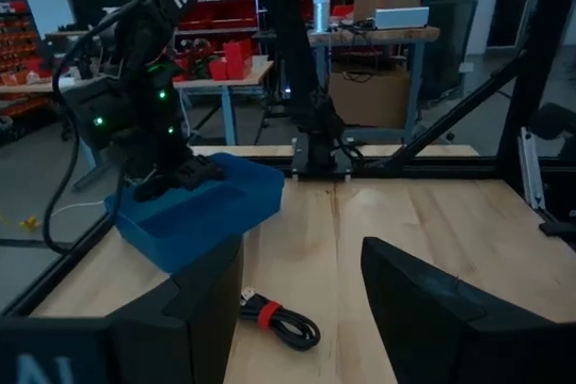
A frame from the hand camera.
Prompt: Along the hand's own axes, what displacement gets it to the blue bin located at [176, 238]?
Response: left: 14.8 cm, then down: 15.8 cm, then forward: 32.3 cm

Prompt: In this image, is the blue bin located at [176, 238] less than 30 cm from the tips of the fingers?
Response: no

